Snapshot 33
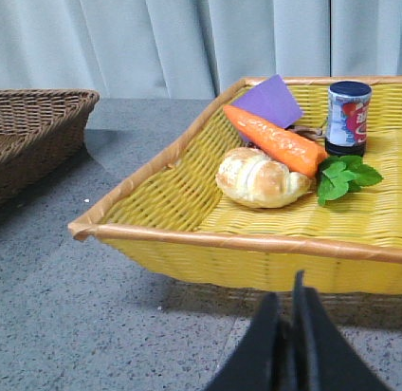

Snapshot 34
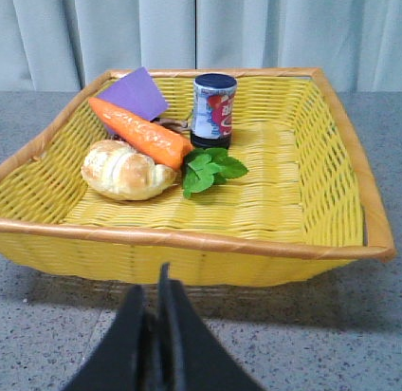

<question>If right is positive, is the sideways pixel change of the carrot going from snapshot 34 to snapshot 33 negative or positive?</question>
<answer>positive</answer>
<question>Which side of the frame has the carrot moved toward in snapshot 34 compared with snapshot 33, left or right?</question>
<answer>left</answer>
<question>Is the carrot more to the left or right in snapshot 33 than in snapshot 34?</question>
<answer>right</answer>
